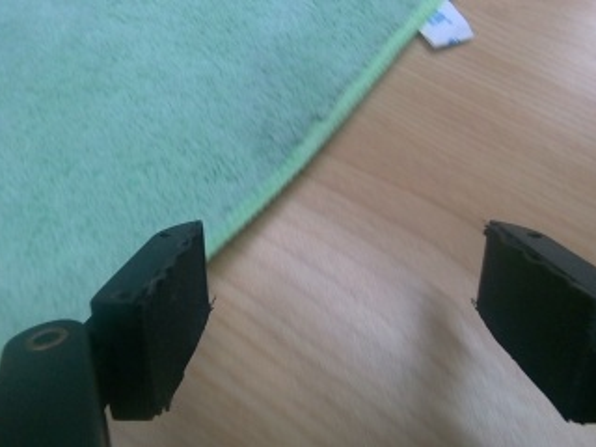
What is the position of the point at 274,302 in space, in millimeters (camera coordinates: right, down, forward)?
(-7, 24, 125)

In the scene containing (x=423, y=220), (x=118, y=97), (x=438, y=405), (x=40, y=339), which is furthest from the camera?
(x=118, y=97)

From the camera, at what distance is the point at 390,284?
0.126 m

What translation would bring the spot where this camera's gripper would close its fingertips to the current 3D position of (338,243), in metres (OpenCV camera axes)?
(0.001, 0.000, 0.020)

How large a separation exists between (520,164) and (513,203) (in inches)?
0.66

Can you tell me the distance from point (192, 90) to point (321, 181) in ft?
0.218

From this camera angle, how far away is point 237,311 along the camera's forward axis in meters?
0.125

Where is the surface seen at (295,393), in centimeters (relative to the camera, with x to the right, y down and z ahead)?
(-0.1, 4.8, 11.5)

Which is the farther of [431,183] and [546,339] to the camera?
[431,183]

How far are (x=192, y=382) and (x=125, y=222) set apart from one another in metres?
0.058

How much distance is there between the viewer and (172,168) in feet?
0.483

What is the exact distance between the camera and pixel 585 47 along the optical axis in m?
0.165

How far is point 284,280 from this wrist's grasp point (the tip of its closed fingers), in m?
0.026

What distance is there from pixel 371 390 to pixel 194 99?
123mm

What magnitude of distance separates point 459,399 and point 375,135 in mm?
92

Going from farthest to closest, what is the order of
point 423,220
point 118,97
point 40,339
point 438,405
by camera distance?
point 118,97
point 423,220
point 438,405
point 40,339

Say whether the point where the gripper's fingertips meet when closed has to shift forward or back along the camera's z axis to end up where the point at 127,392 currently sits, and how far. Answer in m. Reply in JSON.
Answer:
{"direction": "back", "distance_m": 0.044}

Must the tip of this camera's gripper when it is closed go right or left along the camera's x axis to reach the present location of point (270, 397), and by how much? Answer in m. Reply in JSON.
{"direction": "left", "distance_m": 0.019}

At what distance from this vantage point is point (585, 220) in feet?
0.432

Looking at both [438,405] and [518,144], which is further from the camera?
[518,144]

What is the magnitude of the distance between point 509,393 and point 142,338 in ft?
0.332

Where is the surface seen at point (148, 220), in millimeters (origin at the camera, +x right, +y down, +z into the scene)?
(-51, -1, 139)

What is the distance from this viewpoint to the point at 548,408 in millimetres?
110

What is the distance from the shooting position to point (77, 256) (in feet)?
0.441

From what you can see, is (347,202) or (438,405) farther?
(347,202)

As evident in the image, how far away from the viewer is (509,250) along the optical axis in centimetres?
8.3

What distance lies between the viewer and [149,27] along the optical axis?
0.180 meters
